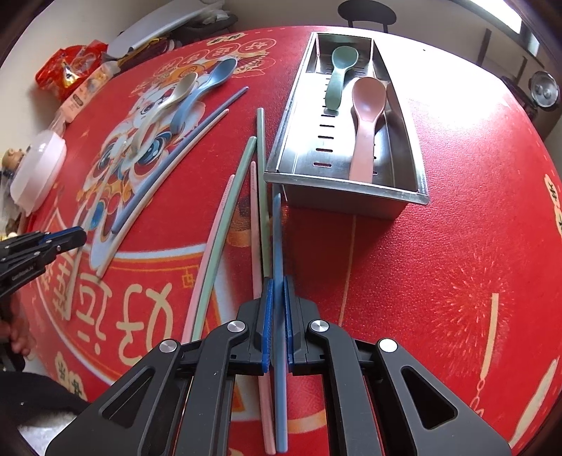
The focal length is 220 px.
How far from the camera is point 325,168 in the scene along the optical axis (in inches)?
6.40

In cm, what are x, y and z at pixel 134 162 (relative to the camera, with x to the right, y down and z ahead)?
(-17.6, -8.6, 21.5)

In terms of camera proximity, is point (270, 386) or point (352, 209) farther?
point (352, 209)

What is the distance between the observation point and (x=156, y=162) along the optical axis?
8.07 inches

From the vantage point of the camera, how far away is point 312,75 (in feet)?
0.682

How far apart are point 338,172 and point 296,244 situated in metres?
0.066

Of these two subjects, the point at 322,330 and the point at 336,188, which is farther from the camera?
the point at 336,188

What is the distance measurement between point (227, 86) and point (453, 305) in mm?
339

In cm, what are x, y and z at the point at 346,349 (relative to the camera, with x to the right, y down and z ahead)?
(2.4, 4.0, 6.4)

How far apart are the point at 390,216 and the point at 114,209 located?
0.876 feet

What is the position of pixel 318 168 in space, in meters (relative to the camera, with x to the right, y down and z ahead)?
(0.032, -0.050, 0.163)

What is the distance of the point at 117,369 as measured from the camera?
0.423 feet

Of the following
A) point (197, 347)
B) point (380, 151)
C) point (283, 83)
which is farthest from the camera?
point (283, 83)

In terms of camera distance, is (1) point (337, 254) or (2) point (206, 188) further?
(2) point (206, 188)

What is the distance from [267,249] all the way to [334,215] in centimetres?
5.2

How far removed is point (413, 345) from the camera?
10.7 centimetres

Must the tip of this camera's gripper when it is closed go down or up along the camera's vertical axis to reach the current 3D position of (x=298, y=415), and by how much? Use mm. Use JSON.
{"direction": "down", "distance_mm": 82}

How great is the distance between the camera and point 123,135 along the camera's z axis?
0.821ft

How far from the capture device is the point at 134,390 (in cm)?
4.5

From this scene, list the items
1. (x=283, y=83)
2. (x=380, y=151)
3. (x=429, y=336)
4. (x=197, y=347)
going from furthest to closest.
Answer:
(x=283, y=83) > (x=380, y=151) > (x=429, y=336) > (x=197, y=347)

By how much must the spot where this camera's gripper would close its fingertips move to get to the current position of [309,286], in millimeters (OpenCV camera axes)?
(19, -2, 5)

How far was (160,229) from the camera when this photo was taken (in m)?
0.170

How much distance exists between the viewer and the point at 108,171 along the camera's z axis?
0.224m

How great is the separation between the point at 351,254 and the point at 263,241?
0.197 ft

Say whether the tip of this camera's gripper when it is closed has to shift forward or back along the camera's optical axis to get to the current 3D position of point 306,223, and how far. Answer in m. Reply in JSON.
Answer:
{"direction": "forward", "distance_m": 0.021}

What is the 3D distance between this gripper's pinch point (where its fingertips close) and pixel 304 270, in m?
0.023

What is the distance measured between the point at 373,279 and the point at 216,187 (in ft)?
0.461
